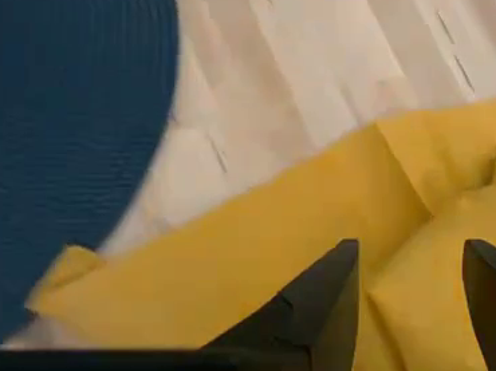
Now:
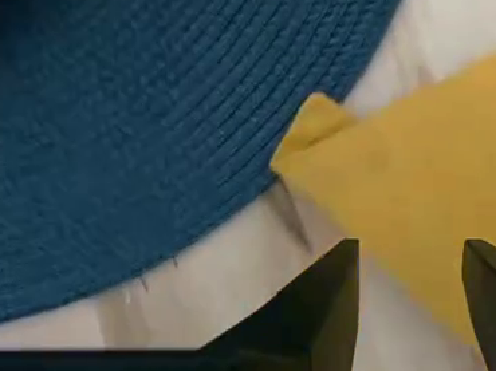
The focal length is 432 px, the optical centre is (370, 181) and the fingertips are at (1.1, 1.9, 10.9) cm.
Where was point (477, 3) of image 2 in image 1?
[202, 177]
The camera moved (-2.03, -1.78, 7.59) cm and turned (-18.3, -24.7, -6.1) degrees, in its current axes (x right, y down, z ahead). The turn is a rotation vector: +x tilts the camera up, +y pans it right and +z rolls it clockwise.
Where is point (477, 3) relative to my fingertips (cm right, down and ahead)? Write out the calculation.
Same point in image 1: (202, 177)
Lens distortion: small
Without the rotation = (202, 177) rotated by (18.3, 24.7, 6.1) degrees = (402, 29)
Disparity in x = 402 − 477 = -75 px
Pixels from centre = 402 − 370 = 32 px
Depth = (focal length × move right − pixels from centre × move ahead) / disparity = (432 × (-2.03) − 32 × 7.59) / (-75) = (-876.96 − 242.88) / (-75) = -1119.84 / (-75) = 14.9 cm
Right of the camera = (x − centre x) × depth / focal length = (477 − 370) × 14.9 / 432 = 3.7 cm
Down from the camera = (y − centre y) × depth / focal length = (3 − 181) × 14.9 / 432 = -6.1 cm
Offset = (right, down, depth) − fingertips = (3.7, -6.1, 14.9) − (1.1, 1.9, 10.9) = (2.6, -8.0, 4.0) cm
Would the fingertips close on that exact spot? no
